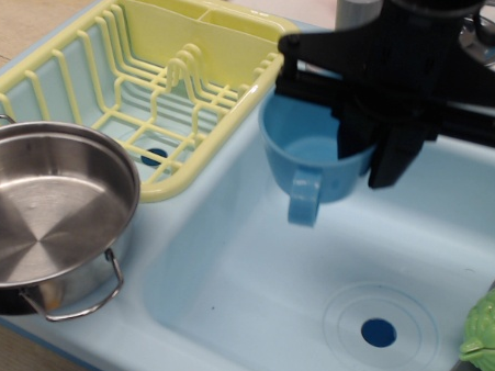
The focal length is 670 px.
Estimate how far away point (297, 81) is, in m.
0.29
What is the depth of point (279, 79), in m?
0.29
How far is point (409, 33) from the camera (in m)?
0.24
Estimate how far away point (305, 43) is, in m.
0.27
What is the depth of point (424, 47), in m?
0.24
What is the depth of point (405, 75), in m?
0.26
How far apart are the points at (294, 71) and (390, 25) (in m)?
0.06
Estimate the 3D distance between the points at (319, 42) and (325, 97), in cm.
2.5
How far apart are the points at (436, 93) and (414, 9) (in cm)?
4.8
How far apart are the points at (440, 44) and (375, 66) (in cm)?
2.7
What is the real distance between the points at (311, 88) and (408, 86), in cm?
4.3
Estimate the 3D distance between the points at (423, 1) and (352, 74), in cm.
4.9
